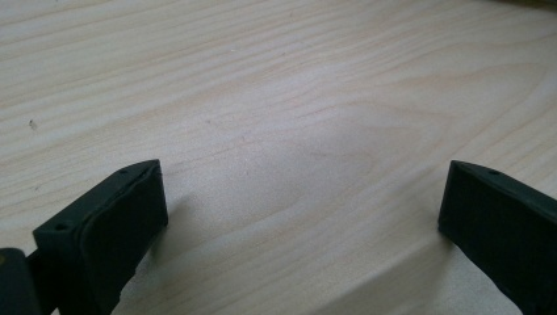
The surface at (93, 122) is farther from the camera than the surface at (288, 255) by 2.3cm.
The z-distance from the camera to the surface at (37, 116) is 11.7cm.
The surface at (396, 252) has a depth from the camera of 9.3cm.
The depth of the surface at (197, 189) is 10.3cm.
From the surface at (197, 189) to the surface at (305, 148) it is 4.3cm.
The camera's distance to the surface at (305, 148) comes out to 11.0cm.
